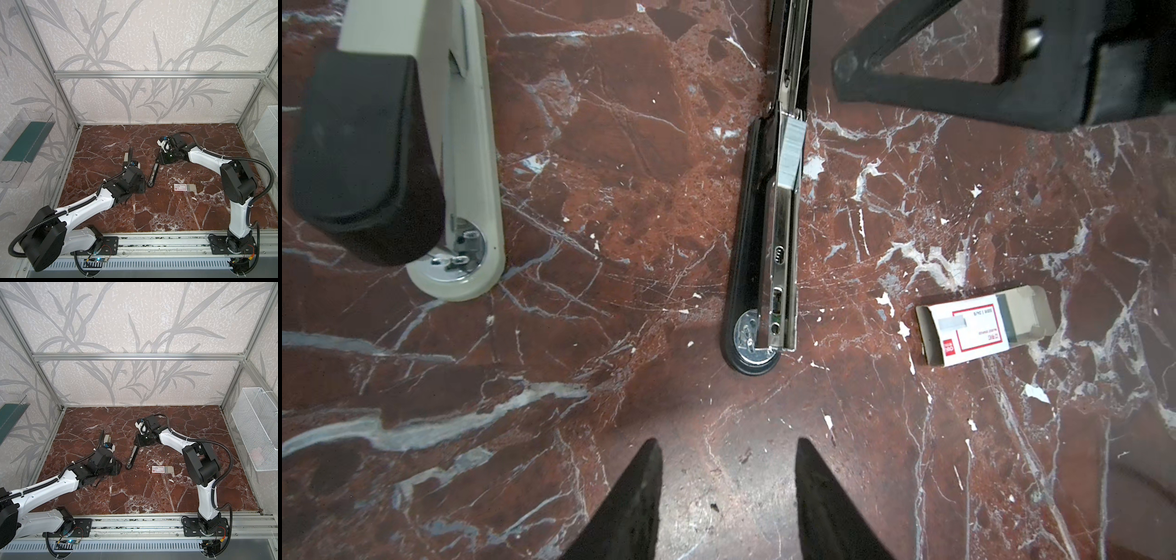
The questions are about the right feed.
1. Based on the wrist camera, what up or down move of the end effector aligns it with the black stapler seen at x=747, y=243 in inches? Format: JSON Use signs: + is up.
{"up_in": 0.8}
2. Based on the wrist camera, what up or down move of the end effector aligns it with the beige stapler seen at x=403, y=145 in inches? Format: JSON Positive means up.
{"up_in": 3.1}
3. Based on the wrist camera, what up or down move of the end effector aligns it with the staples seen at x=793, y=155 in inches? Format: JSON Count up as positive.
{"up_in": 2.6}
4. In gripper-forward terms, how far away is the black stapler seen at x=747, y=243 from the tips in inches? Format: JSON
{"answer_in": 4.5}
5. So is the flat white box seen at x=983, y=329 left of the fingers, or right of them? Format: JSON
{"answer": "right"}
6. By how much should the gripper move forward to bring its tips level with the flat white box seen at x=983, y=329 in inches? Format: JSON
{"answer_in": 4.9}
